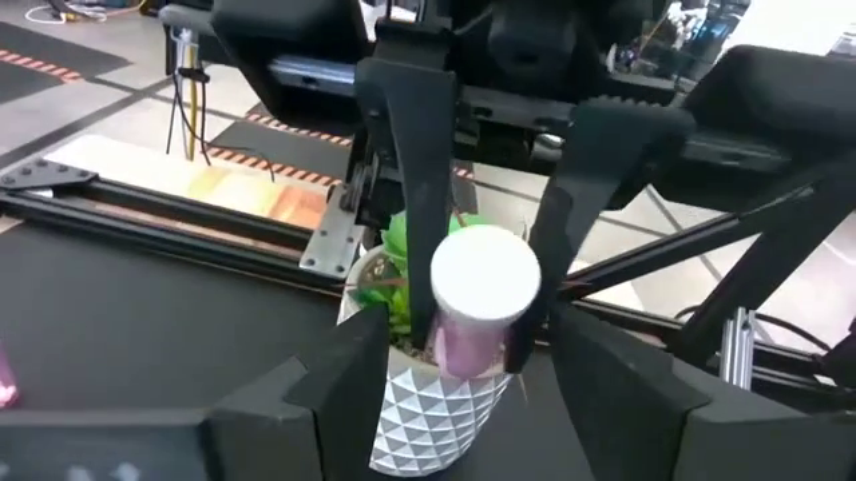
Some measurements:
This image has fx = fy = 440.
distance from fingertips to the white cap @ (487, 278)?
Looks like 1.6 centimetres.
